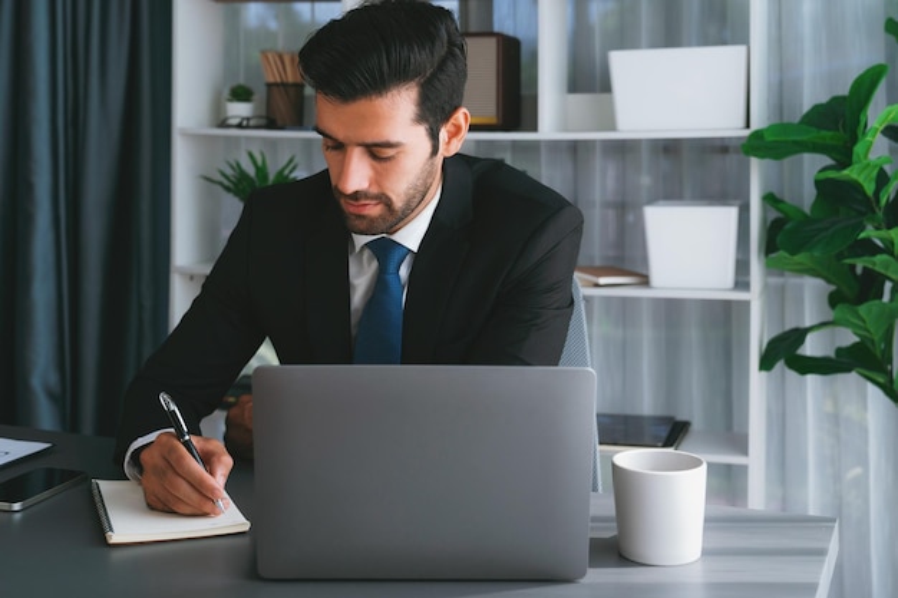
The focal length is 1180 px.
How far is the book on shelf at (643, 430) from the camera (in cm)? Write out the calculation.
Edge pixels: (597, 429), (688, 432)
True size ≈ 21.9 cm
Size in pixels = √((688 - 597)² + (432 - 429)²) = 91 px
Distance = focal length × true size / size in pixels = 1180 × 21.9 / 91 = 284.0 cm
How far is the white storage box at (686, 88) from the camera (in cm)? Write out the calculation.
Edge pixels: (611, 91), (747, 87)
True size ≈ 31.1 cm
Size in pixels = √((747 - 611)² + (91 - 87)²) = 136 px
Distance = focal length × true size / size in pixels = 1180 × 31.1 / 136 = 269.8 cm
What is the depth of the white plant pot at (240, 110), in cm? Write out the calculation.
Edge pixels: (225, 108), (254, 109)
True size ≈ 8.1 cm
Size in pixels = √((254 - 225)² + (109 - 108)²) = 29 px
Distance = focal length × true size / size in pixels = 1180 × 8.1 / 29 = 329.6 cm
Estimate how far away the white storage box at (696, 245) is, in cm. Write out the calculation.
Edge pixels: (645, 243), (737, 243)
True size ≈ 21.1 cm
Size in pixels = 737 - 645 = 92 px
Distance = focal length × true size / size in pixels = 1180 × 21.1 / 92 = 270.6 cm
